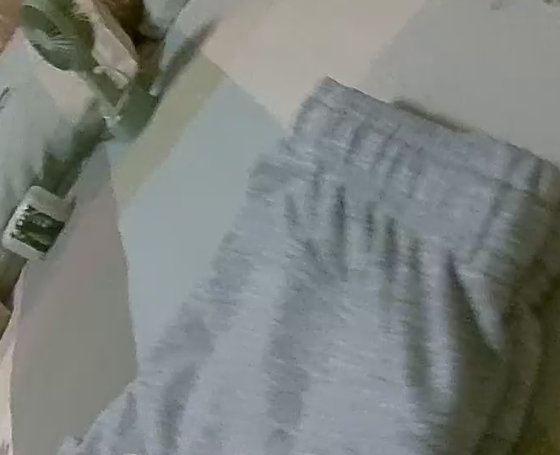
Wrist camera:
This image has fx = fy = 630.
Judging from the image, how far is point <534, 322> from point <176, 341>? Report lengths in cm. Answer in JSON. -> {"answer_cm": 23.2}
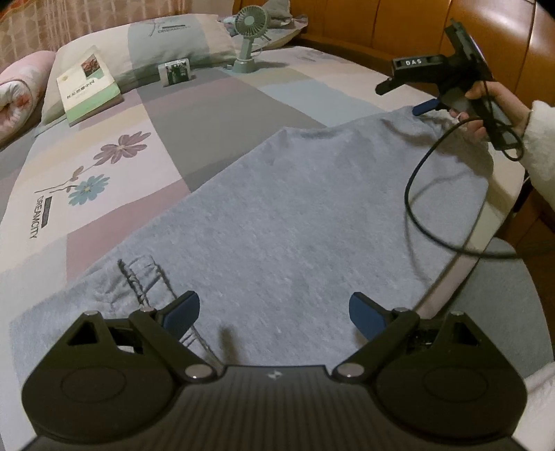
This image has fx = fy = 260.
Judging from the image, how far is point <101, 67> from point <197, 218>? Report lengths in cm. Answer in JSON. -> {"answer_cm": 68.1}
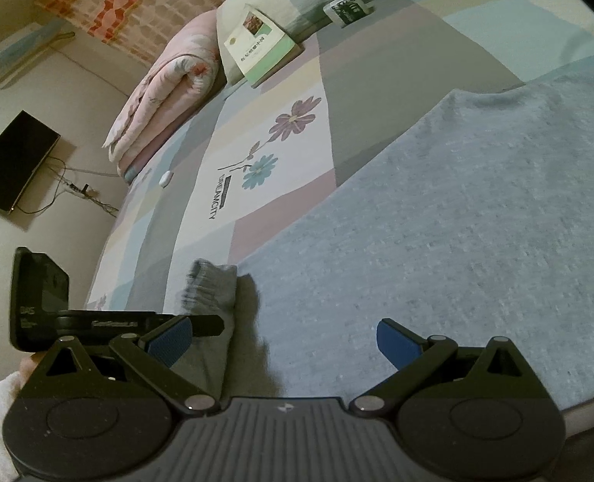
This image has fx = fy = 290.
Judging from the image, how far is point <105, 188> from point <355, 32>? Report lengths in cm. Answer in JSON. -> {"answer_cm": 203.0}
